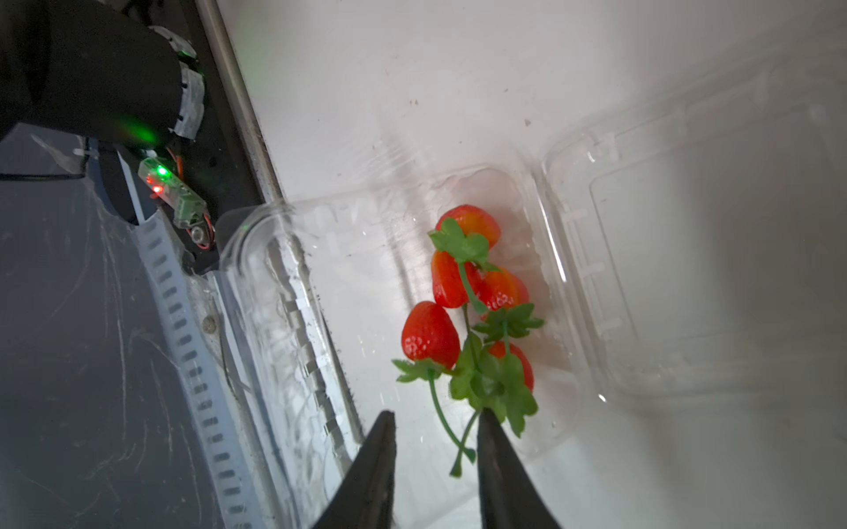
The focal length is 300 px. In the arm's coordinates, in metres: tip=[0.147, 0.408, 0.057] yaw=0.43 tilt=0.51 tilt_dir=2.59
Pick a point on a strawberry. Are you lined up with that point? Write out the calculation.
Strawberry: pixel (429, 337)
Going straight down, the gripper lands at: (444, 394)
Gap right in the picture ~ -0.003 m
Gap up in the picture ~ 0.024 m
Picture right, in the arm's axes = (cos(yaw), sin(yaw)) = (cos(0.43), sin(0.43)) = (0.909, 0.417)
Picture up, in the arm's axes = (-sin(yaw), cos(yaw)) = (-0.417, 0.909)
Move = gap right * picture right + gap up * picture up = -0.003 * (0.909, 0.417) + 0.024 * (-0.417, 0.909) = (-0.013, 0.021) m
Goal = tip + move = (0.147, 0.408) + (-0.013, 0.021) = (0.134, 0.429) m
Length of the move = sqrt((-0.013)**2 + 0.021**2) = 0.025 m
Lined up (within 0.02 m)? 0.025 >= 0.02, so no
